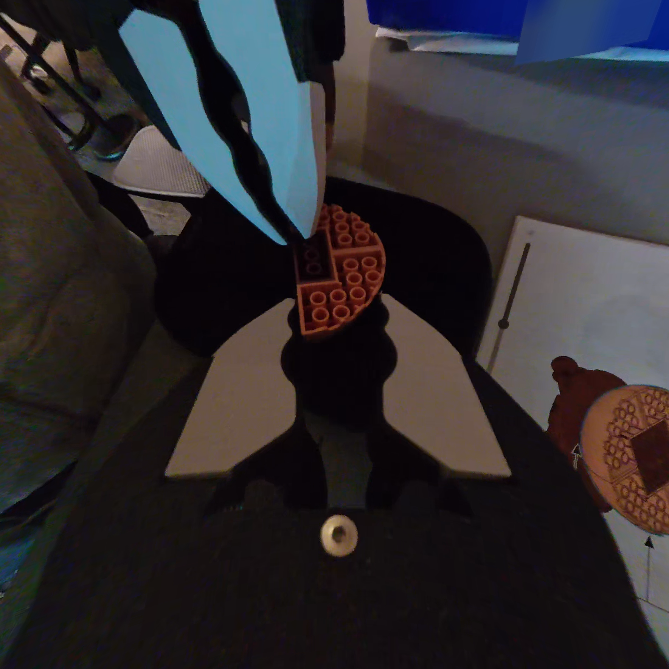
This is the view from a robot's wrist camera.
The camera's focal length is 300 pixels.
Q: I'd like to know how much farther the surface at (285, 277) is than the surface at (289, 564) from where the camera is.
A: 12.1 cm
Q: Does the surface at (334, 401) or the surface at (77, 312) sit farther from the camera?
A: the surface at (77, 312)
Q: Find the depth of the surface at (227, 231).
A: 18.3 cm
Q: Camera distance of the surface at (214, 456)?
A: 6.7 cm
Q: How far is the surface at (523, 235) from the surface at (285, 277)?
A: 13.0 cm
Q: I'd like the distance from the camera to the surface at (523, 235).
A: 15.9 cm
